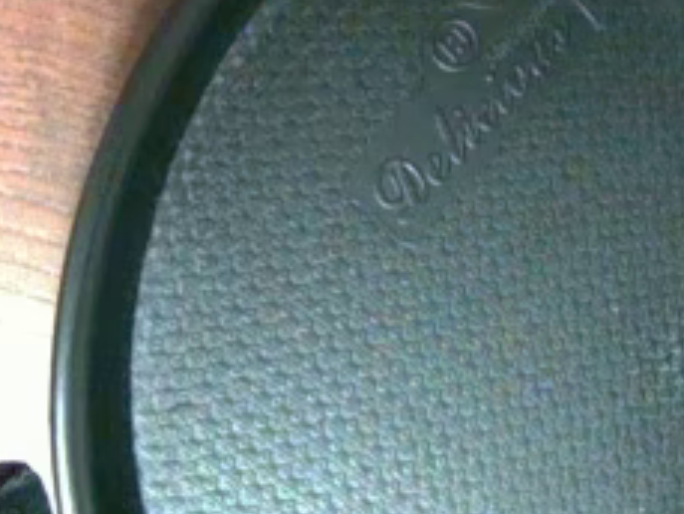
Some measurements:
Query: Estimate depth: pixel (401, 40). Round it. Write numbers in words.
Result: twenty-six centimetres
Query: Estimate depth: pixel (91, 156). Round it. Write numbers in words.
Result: twenty-four centimetres
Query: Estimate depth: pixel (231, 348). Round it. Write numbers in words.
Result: twenty-six centimetres
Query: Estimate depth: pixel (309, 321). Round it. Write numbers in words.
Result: twenty-six centimetres
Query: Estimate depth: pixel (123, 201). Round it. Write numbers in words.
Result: twenty-four centimetres
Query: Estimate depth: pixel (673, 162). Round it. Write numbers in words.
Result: twenty-eight centimetres
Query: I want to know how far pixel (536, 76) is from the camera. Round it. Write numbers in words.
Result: twenty-seven centimetres
